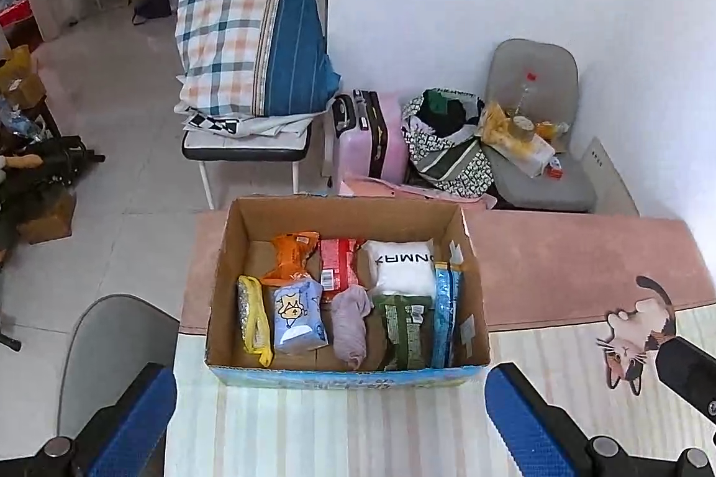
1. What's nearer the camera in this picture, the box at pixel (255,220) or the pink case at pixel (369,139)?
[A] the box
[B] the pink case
[A]
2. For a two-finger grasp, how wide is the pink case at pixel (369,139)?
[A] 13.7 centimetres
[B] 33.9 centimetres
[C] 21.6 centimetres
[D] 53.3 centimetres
[C]
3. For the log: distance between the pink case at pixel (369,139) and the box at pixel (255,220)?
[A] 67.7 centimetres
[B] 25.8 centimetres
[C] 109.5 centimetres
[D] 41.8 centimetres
[A]
